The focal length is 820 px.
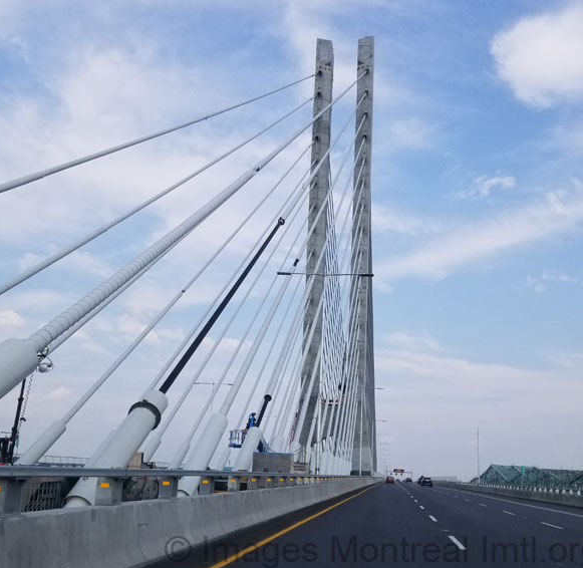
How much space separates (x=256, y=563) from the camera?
10345mm

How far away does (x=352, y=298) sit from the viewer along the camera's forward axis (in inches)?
2335

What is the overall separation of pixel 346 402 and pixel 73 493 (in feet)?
148

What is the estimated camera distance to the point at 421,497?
41.9 m

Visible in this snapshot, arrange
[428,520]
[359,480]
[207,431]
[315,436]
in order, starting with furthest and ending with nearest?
[359,480]
[315,436]
[428,520]
[207,431]

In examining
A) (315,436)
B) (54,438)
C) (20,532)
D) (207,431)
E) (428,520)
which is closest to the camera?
(20,532)

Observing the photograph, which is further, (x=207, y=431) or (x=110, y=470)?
(x=207, y=431)

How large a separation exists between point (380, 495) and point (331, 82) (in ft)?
71.8

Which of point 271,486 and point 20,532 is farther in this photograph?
point 271,486

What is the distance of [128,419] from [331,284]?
32594 millimetres

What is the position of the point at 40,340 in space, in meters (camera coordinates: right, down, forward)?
(-2.57, 0.58, 8.39)

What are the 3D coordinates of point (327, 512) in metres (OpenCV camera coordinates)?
(0.99, 6.24, 22.40)

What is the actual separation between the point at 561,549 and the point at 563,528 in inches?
268

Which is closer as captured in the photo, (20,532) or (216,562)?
(20,532)

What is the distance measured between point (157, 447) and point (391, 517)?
876 centimetres

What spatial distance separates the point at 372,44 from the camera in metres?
40.7

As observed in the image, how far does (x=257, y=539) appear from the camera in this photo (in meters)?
13.6

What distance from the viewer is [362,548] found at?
12489mm

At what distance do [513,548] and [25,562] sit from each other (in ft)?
30.5

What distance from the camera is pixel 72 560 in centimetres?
781

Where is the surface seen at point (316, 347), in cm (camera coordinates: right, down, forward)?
(110, 278, 3571)

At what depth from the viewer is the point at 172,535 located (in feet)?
36.4

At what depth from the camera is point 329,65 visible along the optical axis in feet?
103
